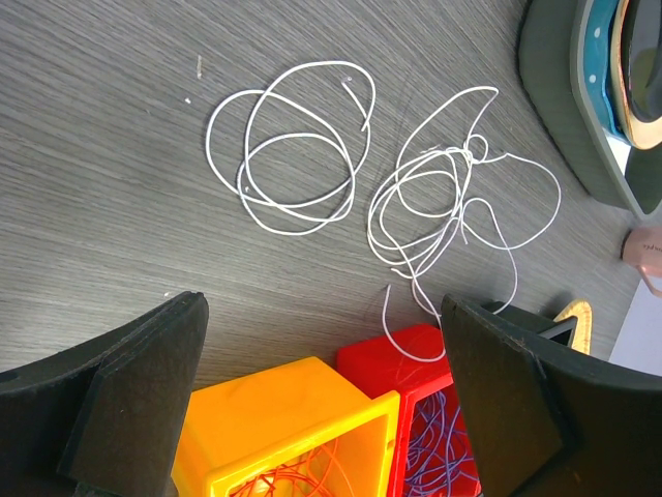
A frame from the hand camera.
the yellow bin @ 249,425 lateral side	Left
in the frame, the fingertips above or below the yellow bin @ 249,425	Above
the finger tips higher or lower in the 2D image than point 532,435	Higher
